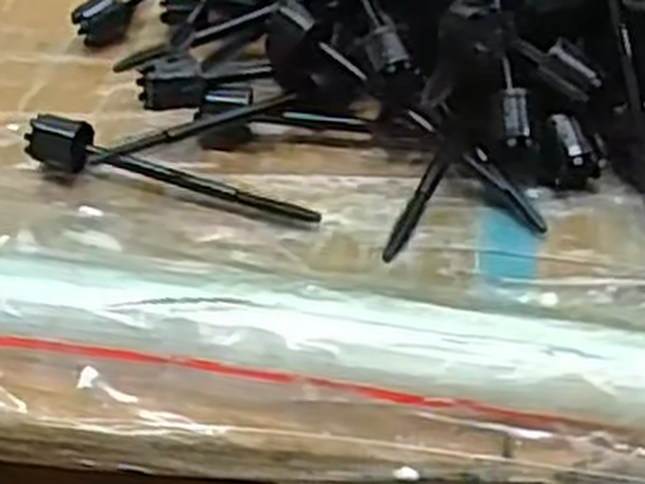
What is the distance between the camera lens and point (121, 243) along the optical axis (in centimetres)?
27.3

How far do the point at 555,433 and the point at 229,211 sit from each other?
0.109 m

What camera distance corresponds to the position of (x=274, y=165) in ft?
0.995

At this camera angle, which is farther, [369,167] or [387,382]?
[369,167]

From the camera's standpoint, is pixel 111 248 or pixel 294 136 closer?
pixel 111 248

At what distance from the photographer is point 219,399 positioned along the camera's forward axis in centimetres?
23.5

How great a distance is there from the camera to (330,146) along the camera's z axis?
311 mm

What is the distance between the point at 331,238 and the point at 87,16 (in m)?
0.129

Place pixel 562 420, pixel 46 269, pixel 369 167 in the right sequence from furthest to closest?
pixel 369 167 > pixel 46 269 > pixel 562 420

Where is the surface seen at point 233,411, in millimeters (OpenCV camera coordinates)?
(-20, 38, 234)

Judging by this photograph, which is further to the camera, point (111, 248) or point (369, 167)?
point (369, 167)

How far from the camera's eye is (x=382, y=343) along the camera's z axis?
23.2 cm

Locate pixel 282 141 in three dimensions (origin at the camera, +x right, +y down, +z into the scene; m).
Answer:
(-0.012, -0.030, 0.313)

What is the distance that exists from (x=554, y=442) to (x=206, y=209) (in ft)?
0.377

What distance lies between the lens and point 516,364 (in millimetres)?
225

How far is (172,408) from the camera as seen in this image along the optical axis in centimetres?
23.8

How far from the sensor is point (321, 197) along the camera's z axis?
292 millimetres

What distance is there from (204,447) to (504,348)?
0.226ft

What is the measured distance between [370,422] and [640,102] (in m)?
0.116

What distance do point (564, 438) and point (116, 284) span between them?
0.105 meters

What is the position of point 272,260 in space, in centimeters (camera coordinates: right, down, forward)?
(-1.3, 0.5, 27.1)

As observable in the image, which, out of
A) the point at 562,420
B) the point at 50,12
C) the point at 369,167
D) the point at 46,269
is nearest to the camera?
the point at 562,420

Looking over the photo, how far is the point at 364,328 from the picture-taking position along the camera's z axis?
0.234 meters
